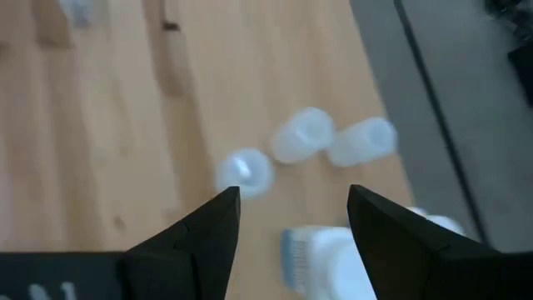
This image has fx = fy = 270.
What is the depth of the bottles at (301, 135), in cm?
19.5
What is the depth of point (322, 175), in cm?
25.2
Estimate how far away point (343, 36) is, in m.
0.30
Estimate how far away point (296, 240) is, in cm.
19.8
